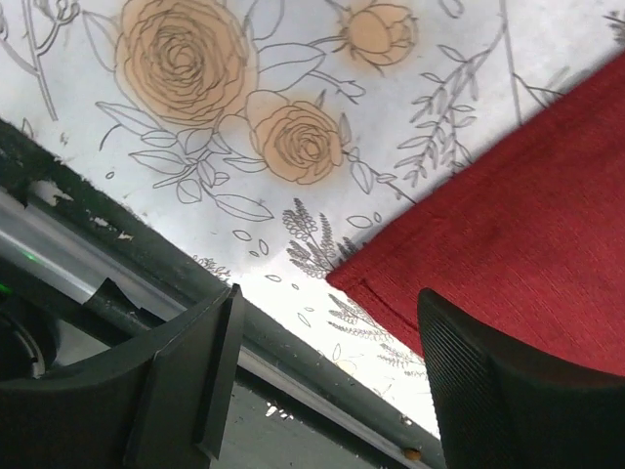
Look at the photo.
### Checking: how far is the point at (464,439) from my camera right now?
9.1 cm

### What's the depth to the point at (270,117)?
13.0 cm

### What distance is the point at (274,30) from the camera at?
11.8 cm

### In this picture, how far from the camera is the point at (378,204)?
14.4 cm

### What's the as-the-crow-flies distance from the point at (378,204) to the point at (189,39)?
7.6 cm

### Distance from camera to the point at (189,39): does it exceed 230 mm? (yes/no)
no

